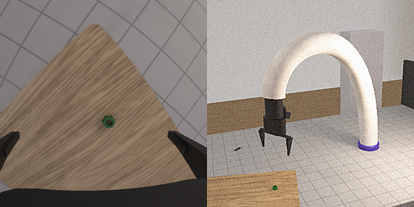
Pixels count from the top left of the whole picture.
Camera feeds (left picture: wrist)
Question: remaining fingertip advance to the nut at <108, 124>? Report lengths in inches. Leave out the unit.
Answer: 4.4

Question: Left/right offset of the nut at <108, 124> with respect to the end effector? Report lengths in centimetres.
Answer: right: 2.8

